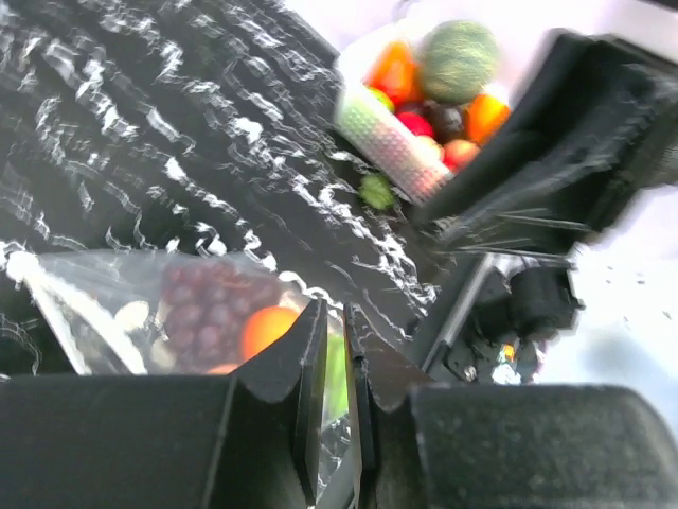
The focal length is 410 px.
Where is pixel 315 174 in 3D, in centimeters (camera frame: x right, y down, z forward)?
(-3.5, -11.7, 57.7)

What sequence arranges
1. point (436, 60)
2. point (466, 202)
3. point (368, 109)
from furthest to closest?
point (436, 60) > point (368, 109) > point (466, 202)

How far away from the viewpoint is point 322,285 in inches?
20.08

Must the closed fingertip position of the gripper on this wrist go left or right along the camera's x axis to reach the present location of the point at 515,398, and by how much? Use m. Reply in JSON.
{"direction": "right", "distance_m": 0.016}

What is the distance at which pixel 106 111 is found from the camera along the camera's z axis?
0.479 metres

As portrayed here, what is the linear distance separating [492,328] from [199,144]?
45.1 cm

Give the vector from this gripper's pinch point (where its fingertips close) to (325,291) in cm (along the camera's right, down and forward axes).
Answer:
(-1.6, 2.1, 36.0)

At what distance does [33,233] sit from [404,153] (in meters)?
0.436

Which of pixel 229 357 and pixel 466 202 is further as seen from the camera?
pixel 229 357

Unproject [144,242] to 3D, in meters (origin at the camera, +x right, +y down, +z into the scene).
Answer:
(-0.208, -0.017, 0.437)

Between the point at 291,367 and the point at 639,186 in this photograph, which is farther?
the point at 639,186

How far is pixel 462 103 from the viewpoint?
619 millimetres

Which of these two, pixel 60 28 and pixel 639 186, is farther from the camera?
pixel 60 28

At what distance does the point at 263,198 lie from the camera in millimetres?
524

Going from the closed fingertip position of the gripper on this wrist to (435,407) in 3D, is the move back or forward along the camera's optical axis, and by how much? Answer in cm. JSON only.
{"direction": "back", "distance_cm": 11.0}

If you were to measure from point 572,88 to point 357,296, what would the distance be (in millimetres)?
356

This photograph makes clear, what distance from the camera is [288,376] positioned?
0.271 ft

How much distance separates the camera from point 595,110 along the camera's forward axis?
0.642 feet

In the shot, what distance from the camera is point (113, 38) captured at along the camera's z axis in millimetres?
524

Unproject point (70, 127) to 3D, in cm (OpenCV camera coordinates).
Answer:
(-29.9, -14.5, 45.3)

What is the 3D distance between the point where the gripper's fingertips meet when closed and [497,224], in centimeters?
11.5

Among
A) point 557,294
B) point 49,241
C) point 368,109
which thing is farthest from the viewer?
point 368,109

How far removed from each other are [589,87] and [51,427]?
253 millimetres

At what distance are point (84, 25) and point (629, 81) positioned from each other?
0.599 metres

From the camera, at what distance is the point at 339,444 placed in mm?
441

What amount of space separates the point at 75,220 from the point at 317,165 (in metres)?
0.305

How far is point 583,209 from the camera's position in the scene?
0.716ft
